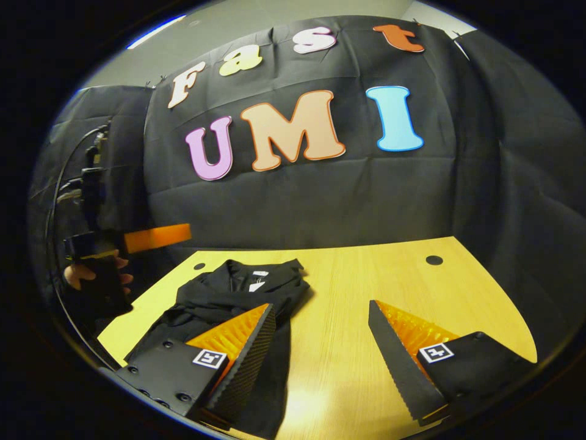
For this photo, is the spot at (x=339, y=266) or the spot at (x=274, y=351) closer to the camera? Of the spot at (x=339, y=266) and the spot at (x=274, y=351), the lower depth value goes to the spot at (x=274, y=351).
For this photo, is the spot at (x=452, y=323) or the spot at (x=392, y=178) closer to the camera? Of the spot at (x=452, y=323) and the spot at (x=392, y=178), the lower depth value goes to the spot at (x=452, y=323).
For this photo, is the spot at (x=437, y=235) or the spot at (x=354, y=338) closer to the camera? Of the spot at (x=437, y=235) and the spot at (x=354, y=338), the lower depth value goes to the spot at (x=354, y=338).
Give me the direct distance from the spot at (x=274, y=351) to the spot at (x=354, y=338). Measured point to point, the spot at (x=274, y=351) and the spot at (x=354, y=338) are 14.2 centimeters apart.
Camera-to-spot at (x=190, y=181) range? The photo places the spot at (x=190, y=181) at a depth of 87.9 centimeters.
How far is the spot at (x=339, y=266) away from the spot at (x=452, y=323)? The spot at (x=452, y=323) lies at a distance from the spot at (x=339, y=266) of about 35.4 centimeters.
